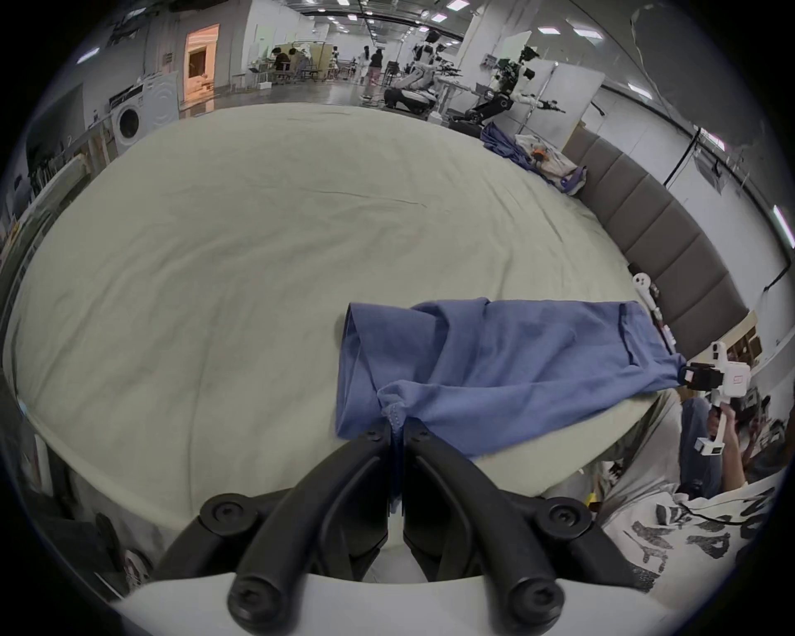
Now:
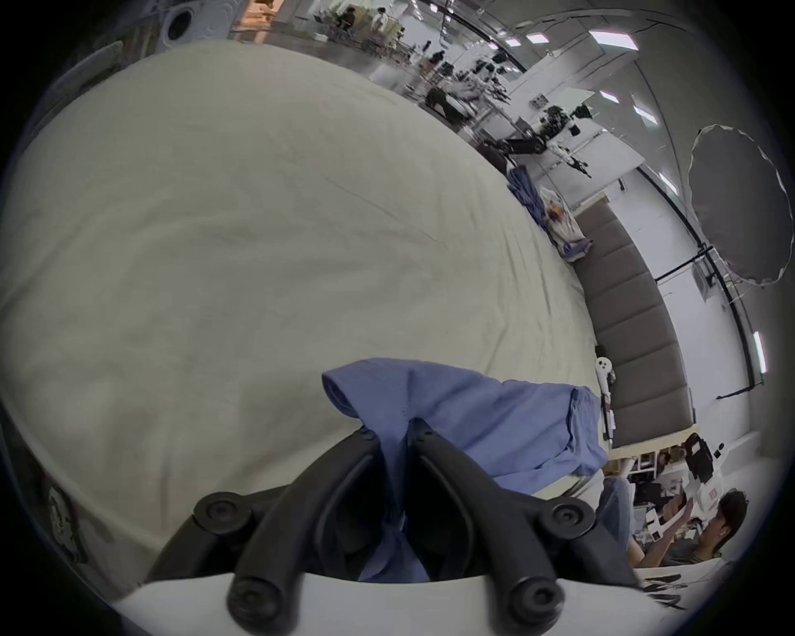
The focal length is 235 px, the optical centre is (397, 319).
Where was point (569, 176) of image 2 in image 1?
[545, 119]
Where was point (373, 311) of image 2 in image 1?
[362, 269]
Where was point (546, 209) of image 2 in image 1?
[530, 153]
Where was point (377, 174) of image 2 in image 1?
[343, 171]
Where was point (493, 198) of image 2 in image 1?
[469, 159]
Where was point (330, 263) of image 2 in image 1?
[315, 245]
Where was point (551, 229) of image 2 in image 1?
[542, 170]
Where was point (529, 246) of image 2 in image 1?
[520, 189]
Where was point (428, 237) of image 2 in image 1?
[404, 203]
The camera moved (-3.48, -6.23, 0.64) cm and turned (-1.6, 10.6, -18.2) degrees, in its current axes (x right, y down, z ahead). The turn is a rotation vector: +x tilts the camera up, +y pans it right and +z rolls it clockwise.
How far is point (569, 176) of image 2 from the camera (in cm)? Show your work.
In image 1: (545, 119)
Lens distortion: too large to triangulate
Depth by eye ≈ 213.2 cm
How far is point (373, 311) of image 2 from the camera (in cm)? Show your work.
In image 1: (362, 269)
Lens distortion: small
Without the rotation = (362, 269) rotated by (1.6, -10.6, 18.2) degrees = (336, 244)
Parallax in y = 244 - 311 = -67 px
Pixels from centre = 244 - 319 = -75 px
Depth = (focal length × move down - pixels from centre × move ahead) / parallax = (235 × (-6.23) - (-75) × 0.64) / (-67) = (-1464.05 - (-48)) / (-67) = -1416.05 / (-67) = 21.1 cm
